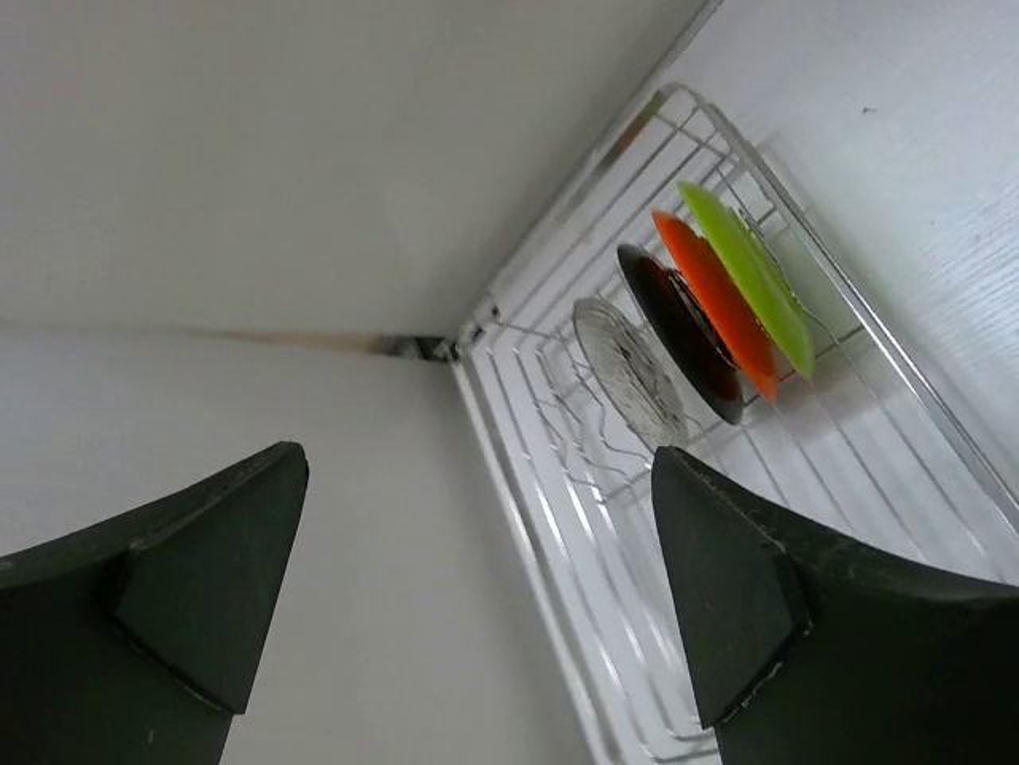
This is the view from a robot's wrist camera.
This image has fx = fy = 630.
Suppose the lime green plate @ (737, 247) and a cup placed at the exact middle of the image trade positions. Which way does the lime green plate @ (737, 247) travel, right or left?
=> left
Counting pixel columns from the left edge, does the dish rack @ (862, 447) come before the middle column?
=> no
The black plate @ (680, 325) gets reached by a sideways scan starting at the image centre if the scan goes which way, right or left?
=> right
